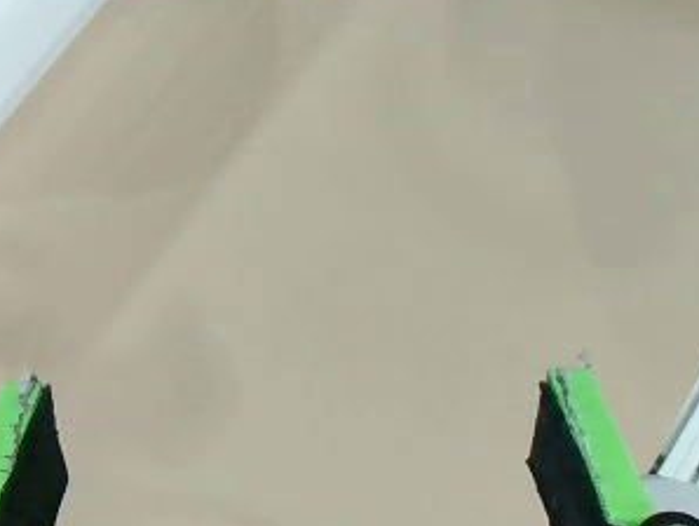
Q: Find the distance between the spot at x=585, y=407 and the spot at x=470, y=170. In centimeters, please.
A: 31.0
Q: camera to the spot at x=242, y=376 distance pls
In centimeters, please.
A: 40.0
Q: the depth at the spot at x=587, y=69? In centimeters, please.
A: 44.9
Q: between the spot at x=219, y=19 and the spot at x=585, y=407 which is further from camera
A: spot at x=219, y=19
